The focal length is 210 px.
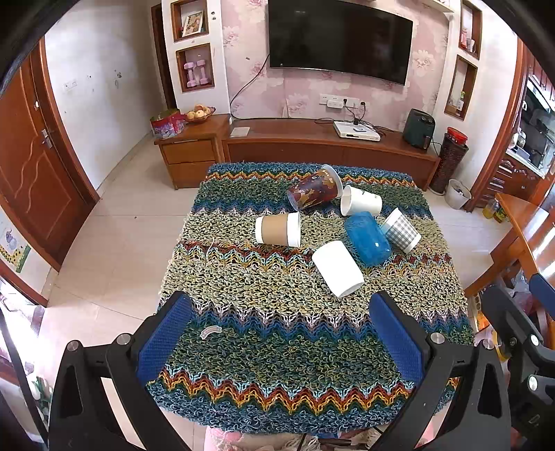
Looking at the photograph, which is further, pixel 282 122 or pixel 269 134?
pixel 282 122

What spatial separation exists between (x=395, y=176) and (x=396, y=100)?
53.22 inches

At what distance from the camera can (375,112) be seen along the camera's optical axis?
4.841 ft

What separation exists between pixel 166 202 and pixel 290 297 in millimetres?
1487

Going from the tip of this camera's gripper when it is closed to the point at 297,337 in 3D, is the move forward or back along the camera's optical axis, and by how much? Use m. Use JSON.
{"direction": "forward", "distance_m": 0.191}

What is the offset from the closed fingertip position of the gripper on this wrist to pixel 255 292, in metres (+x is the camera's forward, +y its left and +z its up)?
(0.243, 0.040, -0.075)

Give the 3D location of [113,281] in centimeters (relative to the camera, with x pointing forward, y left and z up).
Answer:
(107.4, 109.1, -32.5)

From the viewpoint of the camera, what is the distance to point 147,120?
2.195 metres

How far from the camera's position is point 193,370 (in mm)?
281

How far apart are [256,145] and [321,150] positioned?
459mm

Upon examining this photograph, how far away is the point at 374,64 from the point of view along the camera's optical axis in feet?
3.656

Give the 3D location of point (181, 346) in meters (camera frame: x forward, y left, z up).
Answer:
(0.306, 0.168, -0.199)

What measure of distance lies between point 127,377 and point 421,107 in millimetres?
2182

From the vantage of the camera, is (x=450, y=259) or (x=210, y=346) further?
(x=450, y=259)

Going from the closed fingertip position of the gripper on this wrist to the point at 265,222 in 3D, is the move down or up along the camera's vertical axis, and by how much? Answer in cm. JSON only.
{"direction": "up", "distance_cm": 5.3}

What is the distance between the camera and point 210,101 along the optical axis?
1.390m

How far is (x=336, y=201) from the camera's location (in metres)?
0.523

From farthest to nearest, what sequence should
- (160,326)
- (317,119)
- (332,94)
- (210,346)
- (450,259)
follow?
(317,119), (332,94), (450,259), (210,346), (160,326)

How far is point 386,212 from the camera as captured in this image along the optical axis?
0.500 m

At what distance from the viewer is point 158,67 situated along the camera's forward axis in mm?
1958

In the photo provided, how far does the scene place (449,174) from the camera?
4.558 ft

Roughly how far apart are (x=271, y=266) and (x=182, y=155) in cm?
130.5

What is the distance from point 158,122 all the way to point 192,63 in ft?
1.883

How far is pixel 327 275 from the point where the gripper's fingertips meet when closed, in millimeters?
246

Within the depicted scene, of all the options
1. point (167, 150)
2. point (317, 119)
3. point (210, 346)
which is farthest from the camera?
point (317, 119)

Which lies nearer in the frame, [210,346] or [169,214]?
[210,346]

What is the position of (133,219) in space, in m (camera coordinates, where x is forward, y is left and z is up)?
(1.408, 1.151, 0.102)
